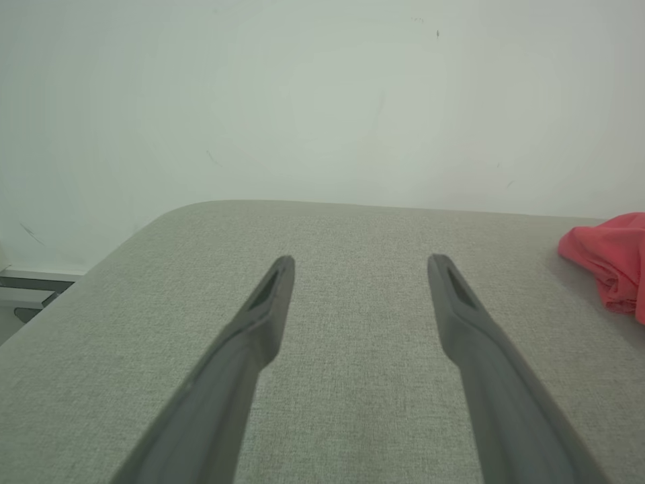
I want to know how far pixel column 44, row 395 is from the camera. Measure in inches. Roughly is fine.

roughly 9 inches

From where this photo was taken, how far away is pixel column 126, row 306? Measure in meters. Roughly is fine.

roughly 0.30 meters

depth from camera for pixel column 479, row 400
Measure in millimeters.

roughly 65 millimeters

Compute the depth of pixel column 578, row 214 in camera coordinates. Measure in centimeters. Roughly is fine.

roughly 61 centimeters

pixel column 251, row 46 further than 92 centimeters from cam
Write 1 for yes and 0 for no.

0

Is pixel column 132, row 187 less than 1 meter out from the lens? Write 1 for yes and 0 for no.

1

